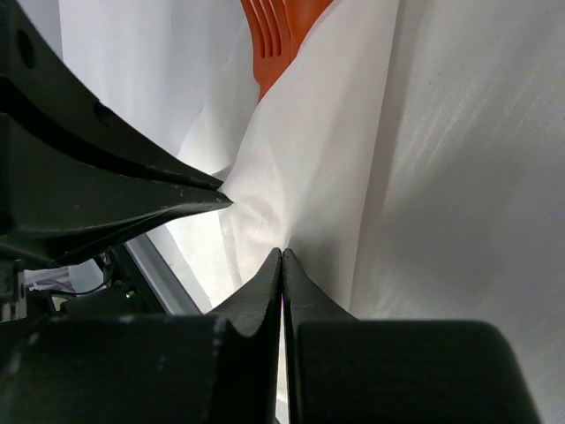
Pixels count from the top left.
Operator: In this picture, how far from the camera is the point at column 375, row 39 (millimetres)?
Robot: roughly 112 mm
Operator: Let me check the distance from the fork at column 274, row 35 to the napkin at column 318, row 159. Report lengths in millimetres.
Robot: roughly 55 mm
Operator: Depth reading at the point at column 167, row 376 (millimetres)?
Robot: roughly 31 mm
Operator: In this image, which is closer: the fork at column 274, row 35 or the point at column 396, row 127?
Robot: the point at column 396, row 127
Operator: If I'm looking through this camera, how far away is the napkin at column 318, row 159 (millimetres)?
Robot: roughly 138 mm
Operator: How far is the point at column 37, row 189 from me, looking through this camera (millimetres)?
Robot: roughly 74 mm
